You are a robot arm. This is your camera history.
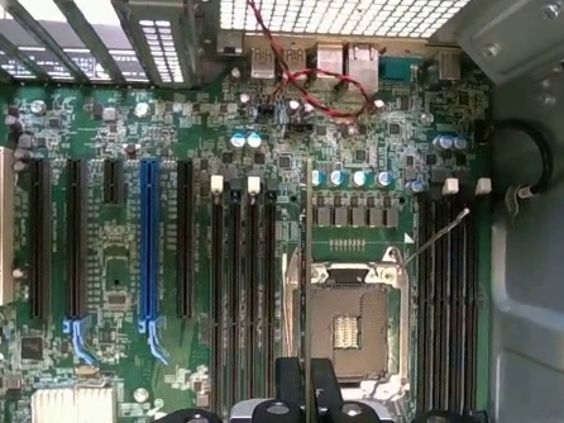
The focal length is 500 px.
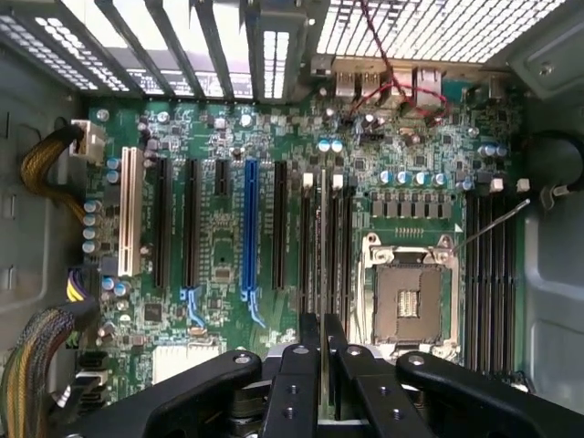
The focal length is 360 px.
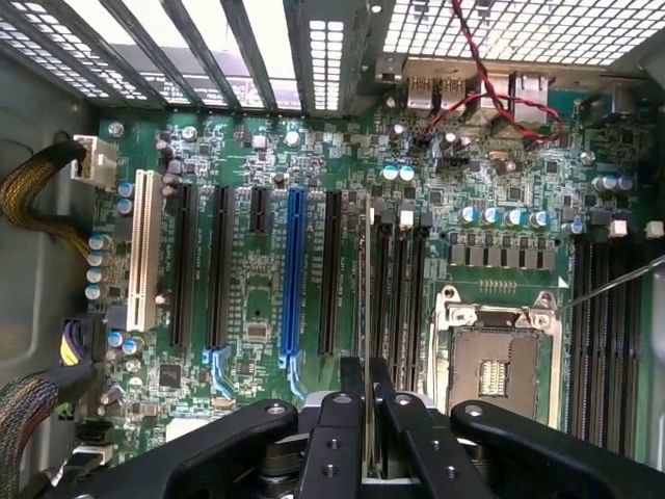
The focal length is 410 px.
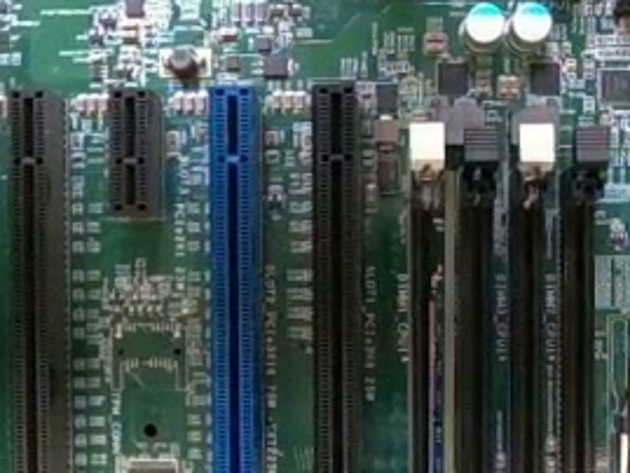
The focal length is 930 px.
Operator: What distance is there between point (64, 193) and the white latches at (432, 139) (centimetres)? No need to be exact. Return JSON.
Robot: {"value_cm": 8}
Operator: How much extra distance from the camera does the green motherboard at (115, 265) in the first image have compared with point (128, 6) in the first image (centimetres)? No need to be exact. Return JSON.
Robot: {"value_cm": 10}
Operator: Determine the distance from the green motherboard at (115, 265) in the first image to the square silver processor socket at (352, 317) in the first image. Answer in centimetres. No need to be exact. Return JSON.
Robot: {"value_cm": 14}
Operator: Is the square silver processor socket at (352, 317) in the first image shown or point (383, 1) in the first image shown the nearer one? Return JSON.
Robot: {"value": "point (383, 1) in the first image shown"}
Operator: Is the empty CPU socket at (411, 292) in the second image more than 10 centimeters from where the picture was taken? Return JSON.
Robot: {"value": true}
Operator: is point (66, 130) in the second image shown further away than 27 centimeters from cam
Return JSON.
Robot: {"value": false}
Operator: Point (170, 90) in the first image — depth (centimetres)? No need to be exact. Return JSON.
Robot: {"value_cm": 29}
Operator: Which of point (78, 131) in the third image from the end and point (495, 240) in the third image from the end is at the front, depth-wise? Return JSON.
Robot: {"value": "point (78, 131) in the third image from the end"}
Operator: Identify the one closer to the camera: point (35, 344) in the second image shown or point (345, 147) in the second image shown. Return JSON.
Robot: {"value": "point (35, 344) in the second image shown"}
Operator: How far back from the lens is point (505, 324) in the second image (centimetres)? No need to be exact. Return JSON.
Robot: {"value_cm": 27}
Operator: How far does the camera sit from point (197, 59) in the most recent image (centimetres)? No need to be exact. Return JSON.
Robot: {"value_cm": 20}
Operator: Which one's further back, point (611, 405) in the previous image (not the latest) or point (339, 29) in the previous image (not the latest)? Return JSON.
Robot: {"value": "point (611, 405) in the previous image (not the latest)"}
